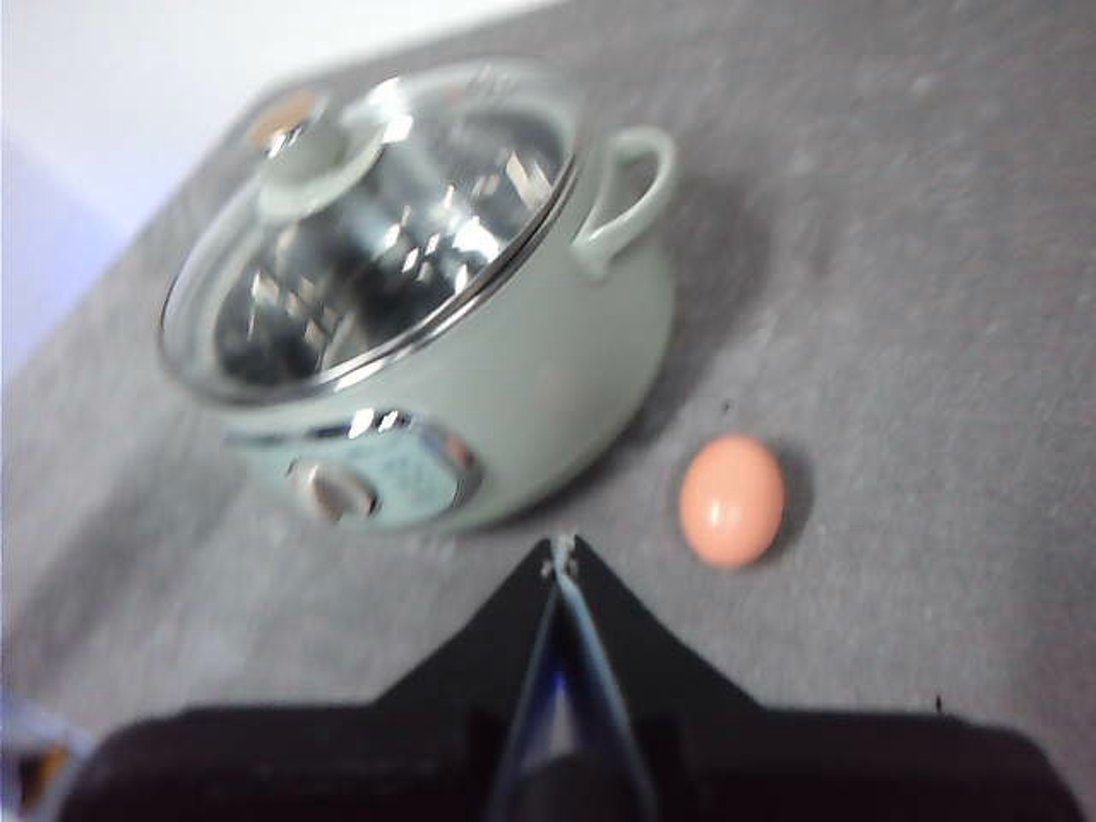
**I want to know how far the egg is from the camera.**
316mm

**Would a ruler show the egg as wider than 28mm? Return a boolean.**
True

